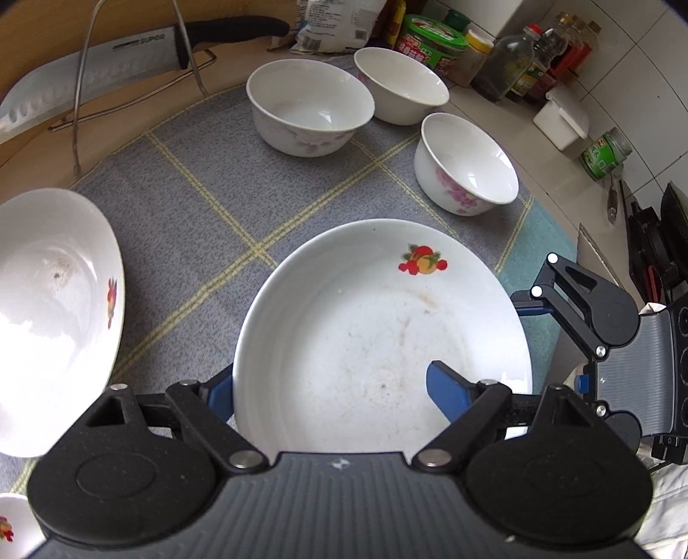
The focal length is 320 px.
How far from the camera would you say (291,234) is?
0.754 feet

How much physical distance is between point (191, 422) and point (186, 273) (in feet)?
0.483

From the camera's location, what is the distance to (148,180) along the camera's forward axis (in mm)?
208

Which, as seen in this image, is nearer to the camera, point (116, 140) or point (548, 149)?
point (116, 140)

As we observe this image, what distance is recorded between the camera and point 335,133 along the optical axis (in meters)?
0.213

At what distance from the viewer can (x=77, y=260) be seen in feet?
0.537

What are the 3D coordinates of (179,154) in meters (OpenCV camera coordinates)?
(-0.133, -0.112, 0.225)

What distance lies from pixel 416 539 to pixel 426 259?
0.519 ft

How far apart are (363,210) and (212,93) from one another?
196 mm

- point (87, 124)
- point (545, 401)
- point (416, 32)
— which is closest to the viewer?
point (545, 401)

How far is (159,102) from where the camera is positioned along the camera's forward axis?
23.6cm

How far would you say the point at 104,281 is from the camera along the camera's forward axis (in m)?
0.161

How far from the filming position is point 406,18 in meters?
0.327

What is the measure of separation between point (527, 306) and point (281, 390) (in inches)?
6.14

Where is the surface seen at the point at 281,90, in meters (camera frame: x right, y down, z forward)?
(-0.053, -0.181, 0.247)

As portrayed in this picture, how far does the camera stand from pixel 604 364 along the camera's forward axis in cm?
14.6

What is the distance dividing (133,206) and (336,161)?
0.174 meters

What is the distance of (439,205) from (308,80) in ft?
0.558

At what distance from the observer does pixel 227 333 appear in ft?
0.626

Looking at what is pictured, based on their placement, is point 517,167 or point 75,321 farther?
point 517,167

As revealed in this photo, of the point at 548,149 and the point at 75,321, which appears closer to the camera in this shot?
the point at 75,321

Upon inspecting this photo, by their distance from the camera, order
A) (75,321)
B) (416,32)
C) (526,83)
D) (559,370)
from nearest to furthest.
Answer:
(75,321)
(559,370)
(416,32)
(526,83)

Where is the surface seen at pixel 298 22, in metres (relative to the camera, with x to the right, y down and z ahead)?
(-0.052, -0.340, 0.300)
